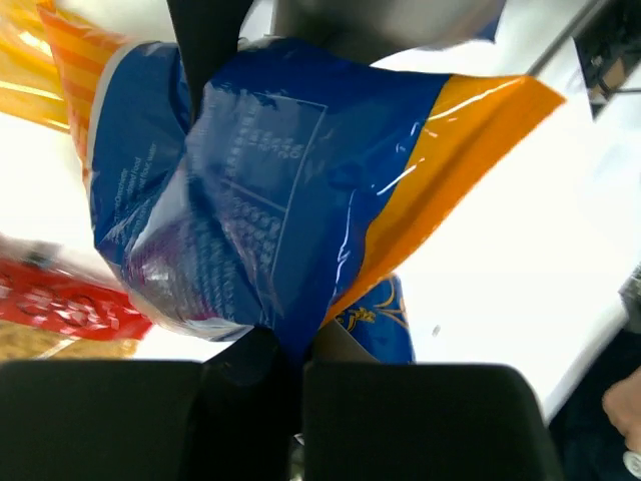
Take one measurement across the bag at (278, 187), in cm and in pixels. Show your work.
Physical size ≈ 7.4 cm
Opposite edges: (256, 325), (303, 42)
Apparent size = sqrt((303 - 256)^2 + (325 - 42)^2) = 287 px
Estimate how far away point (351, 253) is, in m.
0.085
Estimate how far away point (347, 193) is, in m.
0.082
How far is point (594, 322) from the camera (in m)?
0.722
